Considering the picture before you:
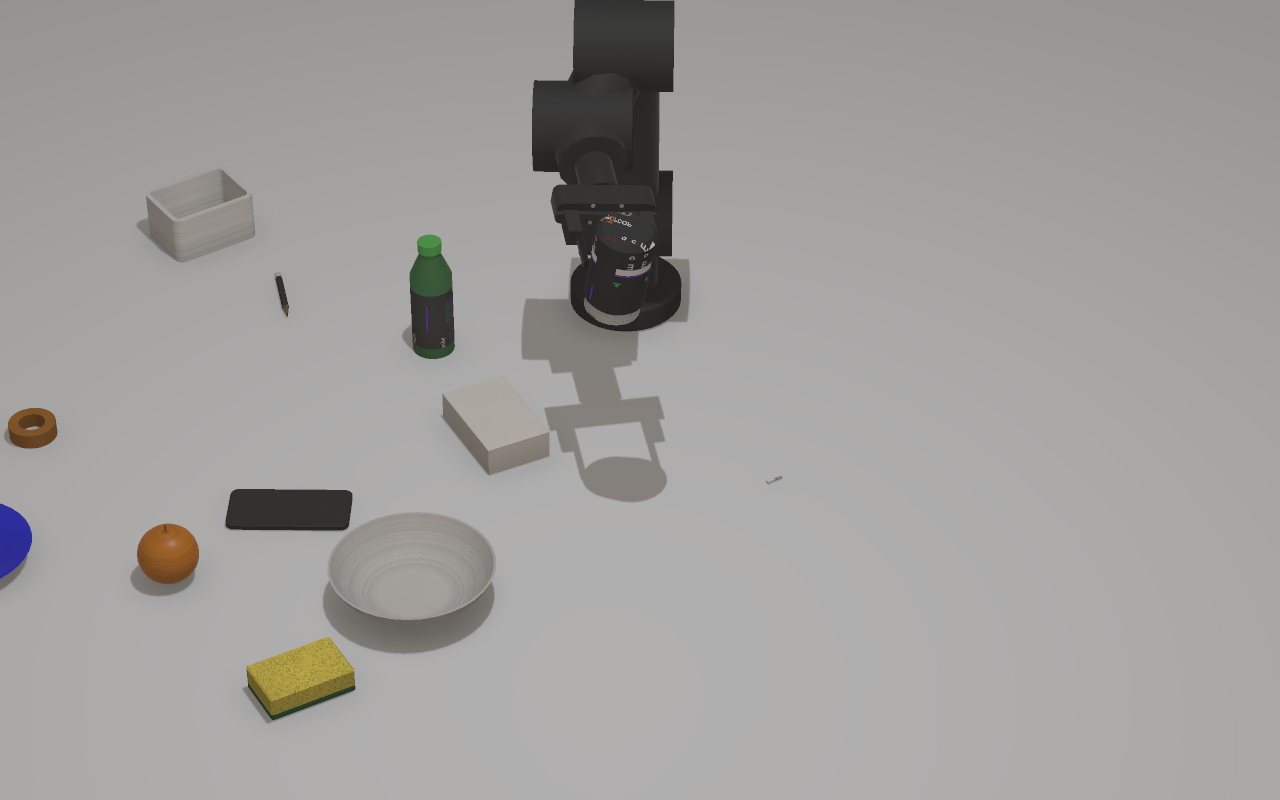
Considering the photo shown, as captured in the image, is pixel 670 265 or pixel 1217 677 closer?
pixel 1217 677

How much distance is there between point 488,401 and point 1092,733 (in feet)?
2.872

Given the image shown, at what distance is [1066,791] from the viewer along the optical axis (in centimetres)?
335.2

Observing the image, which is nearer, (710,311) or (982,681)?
(982,681)

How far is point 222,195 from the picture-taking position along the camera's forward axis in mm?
4241

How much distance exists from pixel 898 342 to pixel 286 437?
0.789 meters

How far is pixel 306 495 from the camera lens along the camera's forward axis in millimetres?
3742

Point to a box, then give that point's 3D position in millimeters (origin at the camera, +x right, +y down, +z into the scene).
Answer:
[496, 425], at (-174, 31, 3804)

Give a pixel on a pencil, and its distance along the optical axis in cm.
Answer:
[282, 292], 408.2 cm

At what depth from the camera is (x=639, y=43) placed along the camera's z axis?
3691 millimetres

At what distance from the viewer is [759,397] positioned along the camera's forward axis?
12.847 feet

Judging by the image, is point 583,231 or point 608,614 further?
point 583,231

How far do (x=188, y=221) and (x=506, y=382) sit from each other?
21.14 inches

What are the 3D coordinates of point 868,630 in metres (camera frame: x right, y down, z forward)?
(0.259, 0.261, 3.561)

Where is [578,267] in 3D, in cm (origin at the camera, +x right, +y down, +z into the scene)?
(-8.0, -17.2, 408.3)

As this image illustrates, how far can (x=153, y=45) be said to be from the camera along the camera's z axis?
4606mm

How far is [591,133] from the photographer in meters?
3.679

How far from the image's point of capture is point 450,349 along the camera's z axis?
13.073ft

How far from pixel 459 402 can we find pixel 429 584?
308 millimetres
